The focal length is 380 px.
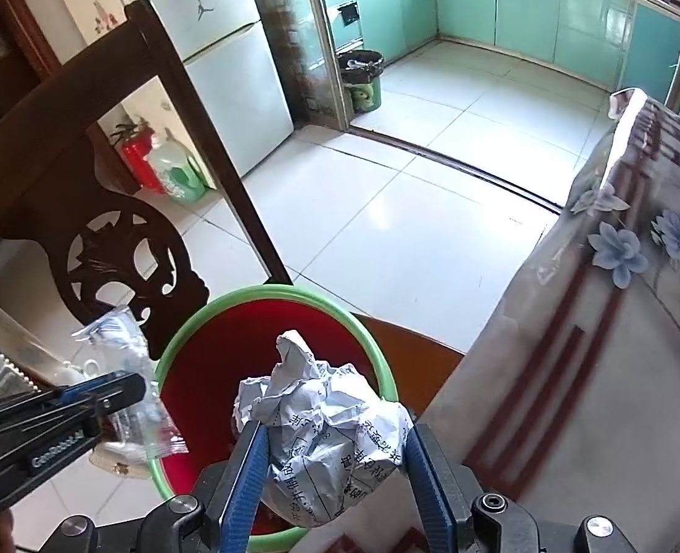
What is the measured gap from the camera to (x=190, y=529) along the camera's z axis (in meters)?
0.062

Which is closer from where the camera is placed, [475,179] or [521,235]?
[521,235]

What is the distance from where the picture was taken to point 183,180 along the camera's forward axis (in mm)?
1502

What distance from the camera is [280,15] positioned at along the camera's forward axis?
4.405 ft

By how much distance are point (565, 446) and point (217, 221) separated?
1.477 metres

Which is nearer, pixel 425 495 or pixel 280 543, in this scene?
pixel 425 495

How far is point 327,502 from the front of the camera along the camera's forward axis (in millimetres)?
102

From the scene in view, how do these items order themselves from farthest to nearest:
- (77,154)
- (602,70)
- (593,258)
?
1. (602,70)
2. (77,154)
3. (593,258)

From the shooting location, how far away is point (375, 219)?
4.353 feet

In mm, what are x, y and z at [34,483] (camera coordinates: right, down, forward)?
(-116, 72, 91)

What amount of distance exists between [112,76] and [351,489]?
43.1 cm

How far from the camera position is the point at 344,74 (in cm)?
159.0

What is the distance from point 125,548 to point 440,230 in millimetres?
1277

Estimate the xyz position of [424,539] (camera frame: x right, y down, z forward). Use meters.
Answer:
(0.047, 0.139, 0.163)

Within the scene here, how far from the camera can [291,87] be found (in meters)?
1.680

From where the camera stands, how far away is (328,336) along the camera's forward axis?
36.5 cm

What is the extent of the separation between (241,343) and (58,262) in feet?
0.763

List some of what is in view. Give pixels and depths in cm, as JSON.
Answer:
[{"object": "crumpled paper ball", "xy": [330, 425], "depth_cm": 11.0}, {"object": "bucket", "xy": [213, 344], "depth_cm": 38.8}, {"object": "small bin", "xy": [360, 79], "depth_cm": 161.3}, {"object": "wrapper", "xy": [128, 364], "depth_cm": 21.0}, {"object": "table", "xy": [650, 357], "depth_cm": 19.5}]
